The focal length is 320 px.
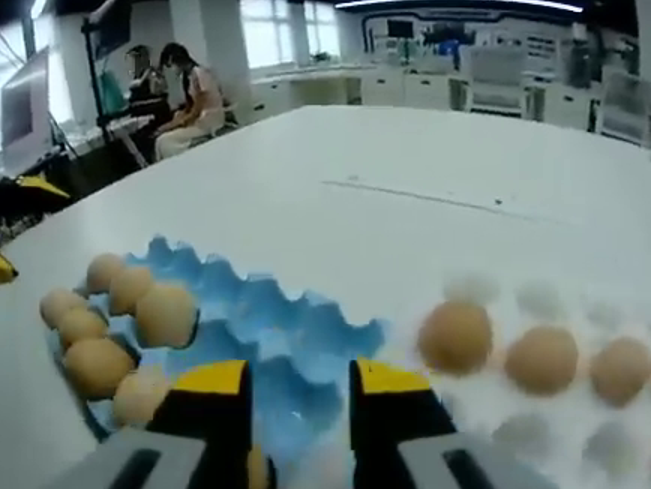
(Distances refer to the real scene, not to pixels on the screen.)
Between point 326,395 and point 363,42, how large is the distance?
7173mm

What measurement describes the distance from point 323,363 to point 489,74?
2.41m

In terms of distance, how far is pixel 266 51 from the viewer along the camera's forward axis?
4776mm

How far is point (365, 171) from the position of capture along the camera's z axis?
0.46 m

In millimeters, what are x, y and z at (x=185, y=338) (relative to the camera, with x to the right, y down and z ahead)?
(-80, 56, 166)

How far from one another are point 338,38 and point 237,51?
3021 millimetres

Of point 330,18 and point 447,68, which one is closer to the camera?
point 447,68

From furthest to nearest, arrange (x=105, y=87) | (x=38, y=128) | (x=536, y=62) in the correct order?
(x=536, y=62), (x=105, y=87), (x=38, y=128)

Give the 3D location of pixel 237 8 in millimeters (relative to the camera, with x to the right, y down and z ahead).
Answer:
(-1189, -3320, 3402)

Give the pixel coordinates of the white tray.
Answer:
[573,453]

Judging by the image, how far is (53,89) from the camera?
246.2cm

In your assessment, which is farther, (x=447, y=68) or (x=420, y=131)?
(x=447, y=68)

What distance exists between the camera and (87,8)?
2476mm

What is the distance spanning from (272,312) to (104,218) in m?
0.38

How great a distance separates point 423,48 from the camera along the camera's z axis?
15.200ft

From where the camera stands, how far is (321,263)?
0.908 feet

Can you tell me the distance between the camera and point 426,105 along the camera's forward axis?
2.21 m

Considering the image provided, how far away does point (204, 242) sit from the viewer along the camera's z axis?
323mm
